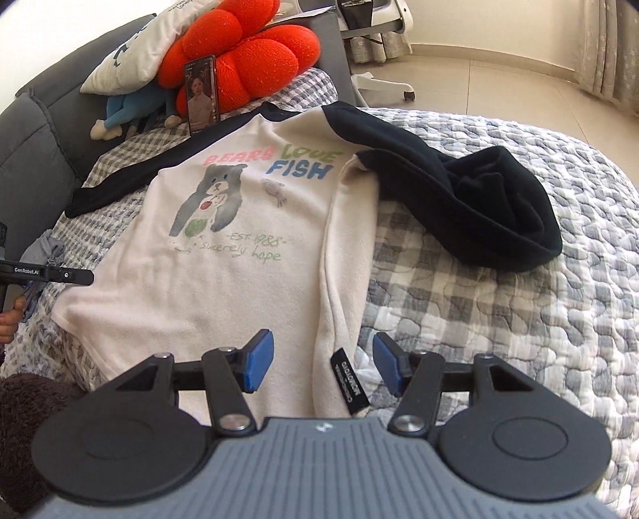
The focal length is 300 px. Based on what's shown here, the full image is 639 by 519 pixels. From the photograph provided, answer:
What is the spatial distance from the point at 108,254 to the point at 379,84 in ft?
4.29

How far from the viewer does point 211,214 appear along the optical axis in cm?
31.1

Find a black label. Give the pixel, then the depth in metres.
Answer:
(350, 379), 0.158 metres

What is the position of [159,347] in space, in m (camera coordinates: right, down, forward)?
(-0.135, 0.068, 0.214)

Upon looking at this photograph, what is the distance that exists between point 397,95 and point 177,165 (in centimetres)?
124.3

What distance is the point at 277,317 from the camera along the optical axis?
20.7 cm

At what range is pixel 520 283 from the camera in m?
0.18

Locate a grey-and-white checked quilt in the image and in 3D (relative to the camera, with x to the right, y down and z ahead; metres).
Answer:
[499, 319], at (0.118, 0.037, 0.170)

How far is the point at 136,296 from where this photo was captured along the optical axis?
262 mm

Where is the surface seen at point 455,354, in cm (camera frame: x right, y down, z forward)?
(8.3, 5.6, 16.5)

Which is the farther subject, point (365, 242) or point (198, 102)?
point (198, 102)

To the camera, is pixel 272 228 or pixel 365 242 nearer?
pixel 365 242

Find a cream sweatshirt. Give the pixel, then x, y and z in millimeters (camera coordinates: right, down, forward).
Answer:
(224,256), at (-89, -8, 261)

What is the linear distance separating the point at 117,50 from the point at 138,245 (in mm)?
696

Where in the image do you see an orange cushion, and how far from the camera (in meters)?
(248, 60), 0.460 meters

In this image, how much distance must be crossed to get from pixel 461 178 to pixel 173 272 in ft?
0.91

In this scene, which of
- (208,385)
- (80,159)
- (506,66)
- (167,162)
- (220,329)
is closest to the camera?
(208,385)

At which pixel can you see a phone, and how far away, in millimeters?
[202,94], 471 millimeters

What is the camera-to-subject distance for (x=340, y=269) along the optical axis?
8.60 inches

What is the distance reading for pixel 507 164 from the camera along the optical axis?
0.600ft

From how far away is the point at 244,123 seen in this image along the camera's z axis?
42.5cm

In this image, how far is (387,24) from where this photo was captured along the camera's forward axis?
799 mm
